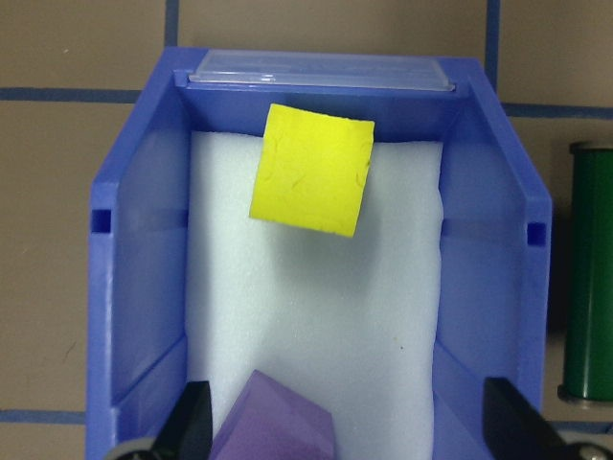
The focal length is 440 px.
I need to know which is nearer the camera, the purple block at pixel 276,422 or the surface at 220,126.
the purple block at pixel 276,422
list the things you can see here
A blue bin with a white liner, a yellow block, a purple block, a green cylinder, a tiled surface and dark gripper fingertips.
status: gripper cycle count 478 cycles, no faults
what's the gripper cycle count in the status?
478 cycles
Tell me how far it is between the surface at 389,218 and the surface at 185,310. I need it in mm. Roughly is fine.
approximately 149 mm
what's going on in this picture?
A wrist or gripper camera looks down into a blue bin holding a yellow block and a purple block, with a green cylinder standing or lying outside it on the right.
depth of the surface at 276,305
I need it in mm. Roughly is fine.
approximately 297 mm
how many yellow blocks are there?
Just one
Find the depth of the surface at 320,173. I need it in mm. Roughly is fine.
approximately 237 mm
